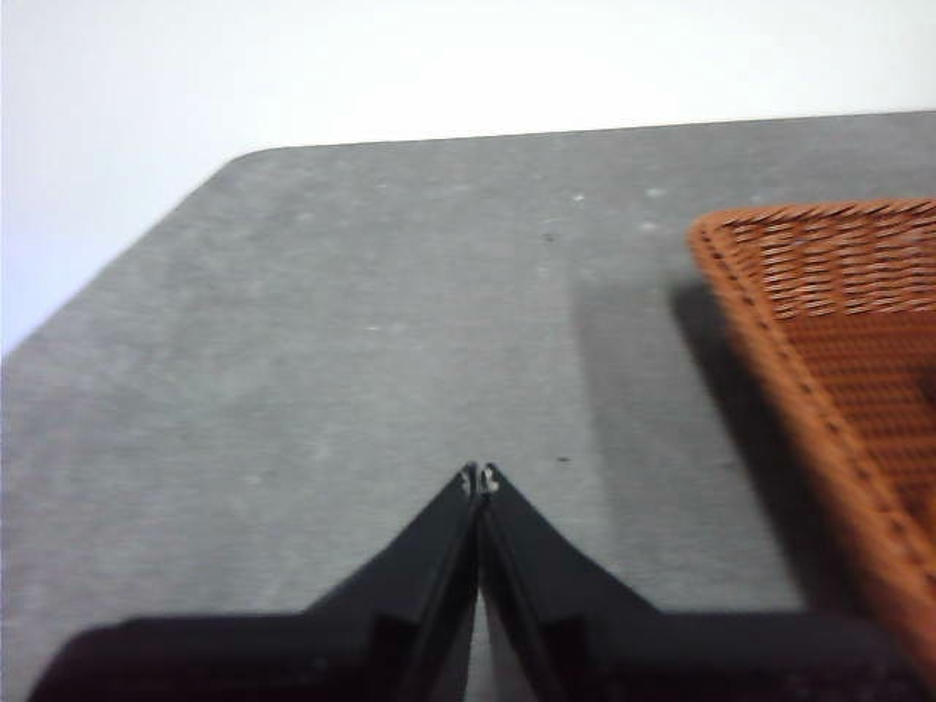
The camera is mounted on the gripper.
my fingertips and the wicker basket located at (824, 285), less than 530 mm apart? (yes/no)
Yes.
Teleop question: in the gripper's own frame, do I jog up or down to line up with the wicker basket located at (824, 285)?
Down.
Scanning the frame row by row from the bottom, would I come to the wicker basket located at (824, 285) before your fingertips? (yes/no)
No.
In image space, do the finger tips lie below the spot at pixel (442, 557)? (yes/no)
No.
